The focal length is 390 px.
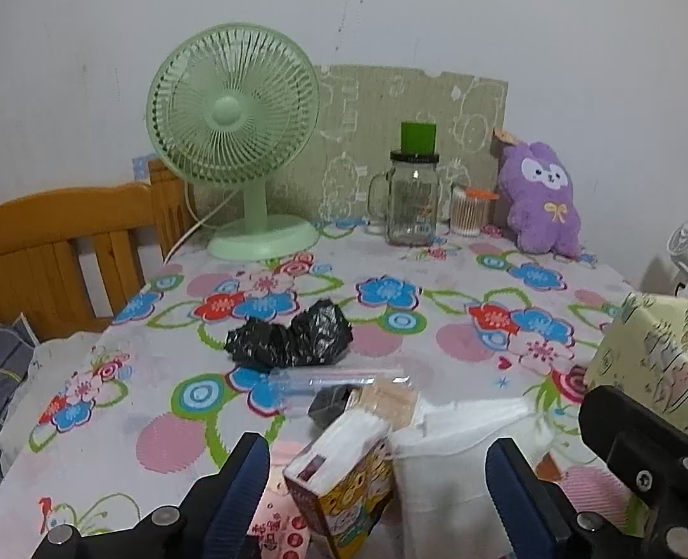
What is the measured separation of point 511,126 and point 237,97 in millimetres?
490

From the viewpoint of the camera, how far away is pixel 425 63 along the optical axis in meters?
0.597

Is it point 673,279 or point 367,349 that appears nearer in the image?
point 367,349

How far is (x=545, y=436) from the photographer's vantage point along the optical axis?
15.6cm

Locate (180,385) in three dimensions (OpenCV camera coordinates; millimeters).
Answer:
(-140, 84, 300)

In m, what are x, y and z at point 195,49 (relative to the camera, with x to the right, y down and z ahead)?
(-0.180, -0.282, 0.386)

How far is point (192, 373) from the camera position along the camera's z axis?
1.031ft

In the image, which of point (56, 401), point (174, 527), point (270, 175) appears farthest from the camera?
point (270, 175)

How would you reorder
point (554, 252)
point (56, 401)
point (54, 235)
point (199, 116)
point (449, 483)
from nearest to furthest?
point (449, 483), point (56, 401), point (199, 116), point (554, 252), point (54, 235)

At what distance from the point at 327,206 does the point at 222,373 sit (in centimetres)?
45.1

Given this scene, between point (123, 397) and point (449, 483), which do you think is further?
point (123, 397)

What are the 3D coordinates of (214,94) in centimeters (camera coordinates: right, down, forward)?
(-15.2, -22.0, 40.2)

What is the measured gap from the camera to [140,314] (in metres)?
0.411

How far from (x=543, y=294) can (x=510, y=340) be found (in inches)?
5.34

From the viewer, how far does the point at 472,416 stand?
15.8 cm

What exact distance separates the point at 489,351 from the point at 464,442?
20.5cm

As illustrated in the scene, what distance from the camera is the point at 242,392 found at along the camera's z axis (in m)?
0.293

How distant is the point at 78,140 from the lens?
2.027 feet

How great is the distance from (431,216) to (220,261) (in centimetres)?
31.4

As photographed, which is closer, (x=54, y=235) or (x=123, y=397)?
(x=123, y=397)

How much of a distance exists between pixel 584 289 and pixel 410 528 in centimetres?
44.5

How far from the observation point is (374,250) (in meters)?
0.569

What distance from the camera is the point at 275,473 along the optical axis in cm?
21.5
